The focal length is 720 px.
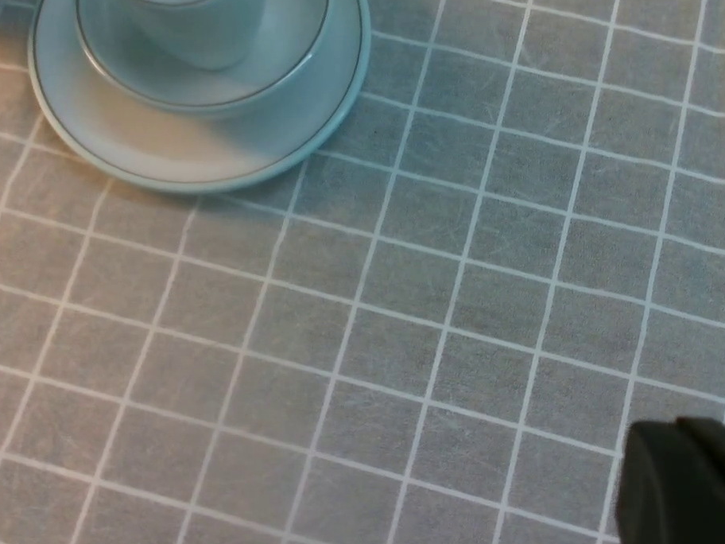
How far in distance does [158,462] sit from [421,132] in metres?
0.219

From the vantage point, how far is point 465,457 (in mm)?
352

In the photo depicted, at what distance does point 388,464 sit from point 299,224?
0.436 ft

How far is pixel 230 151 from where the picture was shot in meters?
0.387

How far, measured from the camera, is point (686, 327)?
363mm

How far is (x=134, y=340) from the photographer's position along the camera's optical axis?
0.375 m

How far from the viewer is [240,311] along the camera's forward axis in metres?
0.377

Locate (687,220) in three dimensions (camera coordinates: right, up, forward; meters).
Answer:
(0.174, 0.028, 0.378)

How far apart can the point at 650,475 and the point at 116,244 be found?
34.3 cm

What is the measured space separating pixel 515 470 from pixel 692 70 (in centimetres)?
24.5

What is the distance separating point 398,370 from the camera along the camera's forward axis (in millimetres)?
365

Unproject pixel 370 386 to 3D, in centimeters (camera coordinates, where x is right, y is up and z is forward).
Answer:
(0.4, -5.8, 36.3)

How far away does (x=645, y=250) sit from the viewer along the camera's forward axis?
37.5cm

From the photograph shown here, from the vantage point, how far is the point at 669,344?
36.1 centimetres

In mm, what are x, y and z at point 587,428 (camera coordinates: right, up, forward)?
(112, -78, 353)

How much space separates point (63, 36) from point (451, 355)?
0.884 ft

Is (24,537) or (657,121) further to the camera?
(657,121)

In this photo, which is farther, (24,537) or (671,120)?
(671,120)

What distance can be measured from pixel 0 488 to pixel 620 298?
0.322m

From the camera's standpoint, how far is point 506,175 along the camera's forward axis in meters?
0.390
